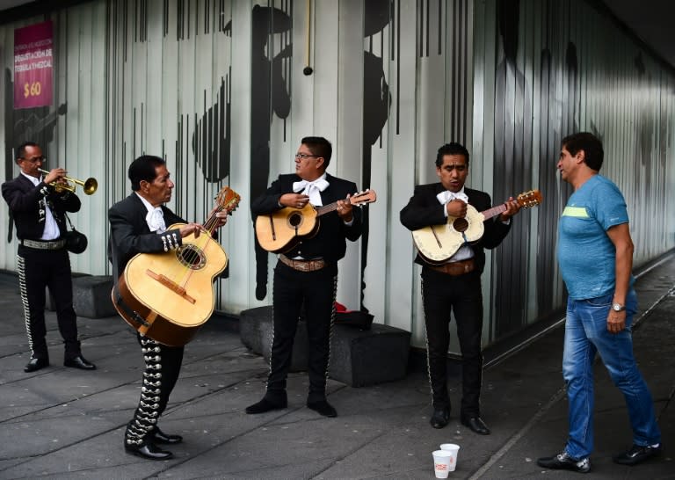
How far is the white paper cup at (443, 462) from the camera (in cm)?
406.6
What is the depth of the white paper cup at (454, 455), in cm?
414.5
